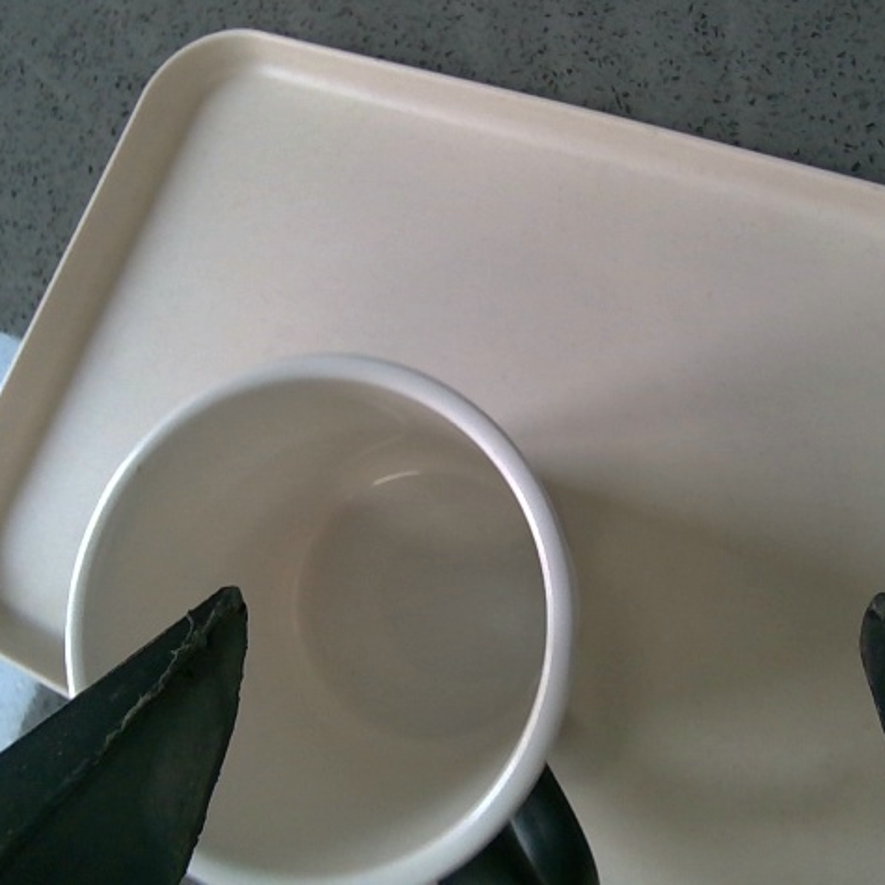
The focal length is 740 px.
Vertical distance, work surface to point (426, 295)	0 centimeters.
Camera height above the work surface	21 centimeters.
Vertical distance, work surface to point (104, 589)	8 centimeters.
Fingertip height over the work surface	10 centimeters.
